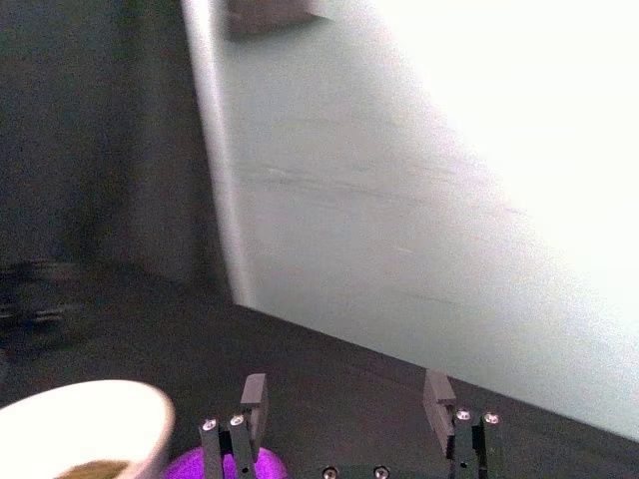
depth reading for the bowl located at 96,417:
11.9 inches
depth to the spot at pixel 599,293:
22.5 inches
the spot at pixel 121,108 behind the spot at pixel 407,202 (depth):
4.9 inches
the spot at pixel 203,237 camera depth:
36.7 inches
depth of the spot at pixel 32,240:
30.8 inches
